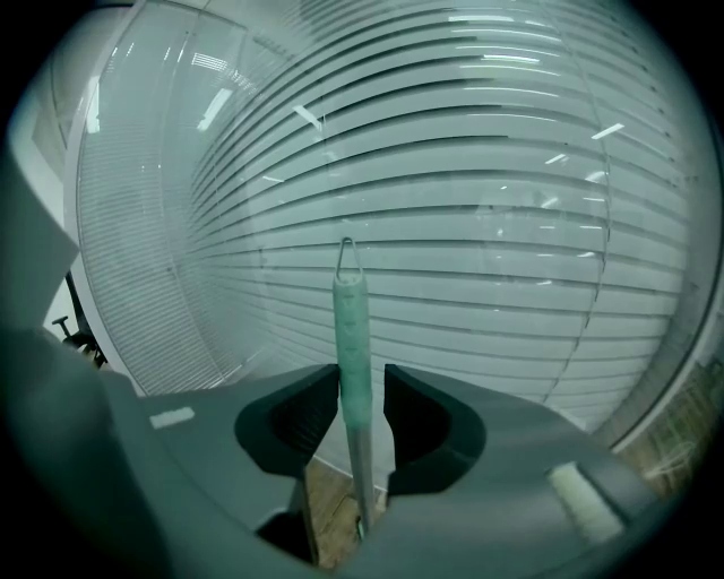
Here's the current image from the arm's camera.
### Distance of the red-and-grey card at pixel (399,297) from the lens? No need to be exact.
I don't see a red-and-grey card.

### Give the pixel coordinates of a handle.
(352,327)

